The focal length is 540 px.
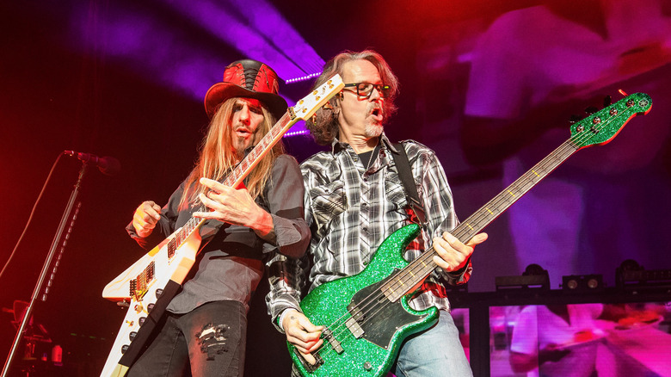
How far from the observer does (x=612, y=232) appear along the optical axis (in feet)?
18.7

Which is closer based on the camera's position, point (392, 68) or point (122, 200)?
point (122, 200)

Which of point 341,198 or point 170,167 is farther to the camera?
point 170,167

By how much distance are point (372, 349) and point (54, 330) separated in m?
4.06

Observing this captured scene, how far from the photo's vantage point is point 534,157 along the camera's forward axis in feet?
20.0

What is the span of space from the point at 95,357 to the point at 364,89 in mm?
4064

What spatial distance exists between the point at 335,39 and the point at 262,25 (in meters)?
0.89

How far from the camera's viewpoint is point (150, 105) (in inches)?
223

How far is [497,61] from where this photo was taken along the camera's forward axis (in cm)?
639

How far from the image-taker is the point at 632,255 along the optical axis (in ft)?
18.4

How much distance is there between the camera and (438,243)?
89.4 inches

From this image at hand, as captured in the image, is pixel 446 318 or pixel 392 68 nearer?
pixel 446 318

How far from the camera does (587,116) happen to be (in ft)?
8.87

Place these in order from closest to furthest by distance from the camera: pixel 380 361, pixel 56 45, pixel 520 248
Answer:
pixel 380 361
pixel 56 45
pixel 520 248

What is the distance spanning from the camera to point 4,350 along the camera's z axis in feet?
15.3

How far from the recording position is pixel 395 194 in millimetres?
2684

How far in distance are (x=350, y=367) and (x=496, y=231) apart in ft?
14.0

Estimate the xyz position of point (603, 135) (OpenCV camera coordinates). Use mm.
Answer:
(1283, -253, 2605)

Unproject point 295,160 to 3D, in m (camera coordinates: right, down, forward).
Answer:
(-0.21, -0.14, 2.81)

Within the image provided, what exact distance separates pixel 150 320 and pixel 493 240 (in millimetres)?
4627

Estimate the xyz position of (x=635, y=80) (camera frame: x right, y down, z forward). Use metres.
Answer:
(3.17, -1.14, 5.76)

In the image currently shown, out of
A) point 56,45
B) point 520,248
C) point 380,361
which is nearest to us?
point 380,361

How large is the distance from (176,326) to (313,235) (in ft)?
2.69
